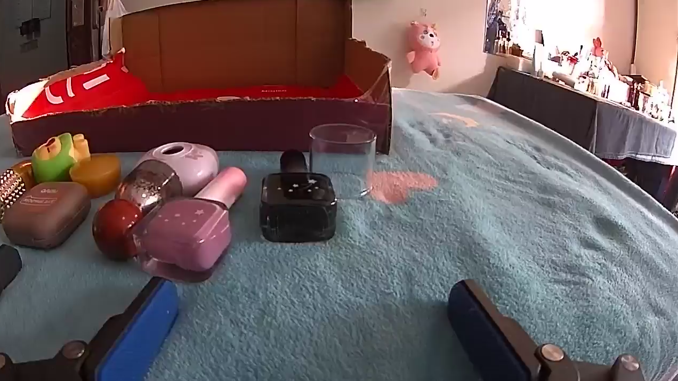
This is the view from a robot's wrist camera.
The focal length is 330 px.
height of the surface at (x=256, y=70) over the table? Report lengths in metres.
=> Around 0.032 metres.
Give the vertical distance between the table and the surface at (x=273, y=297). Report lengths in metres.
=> Around 0.000 metres.
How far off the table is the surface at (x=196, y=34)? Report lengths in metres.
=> Around 0.092 metres.
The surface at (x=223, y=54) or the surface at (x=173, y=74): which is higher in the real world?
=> The surface at (x=223, y=54).
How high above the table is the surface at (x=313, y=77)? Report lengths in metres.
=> Around 0.022 metres.
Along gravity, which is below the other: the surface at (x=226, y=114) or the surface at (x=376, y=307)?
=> The surface at (x=376, y=307).
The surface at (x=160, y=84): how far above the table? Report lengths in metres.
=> Around 0.020 metres.
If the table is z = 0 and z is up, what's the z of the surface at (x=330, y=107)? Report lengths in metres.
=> Around 0.037 metres.
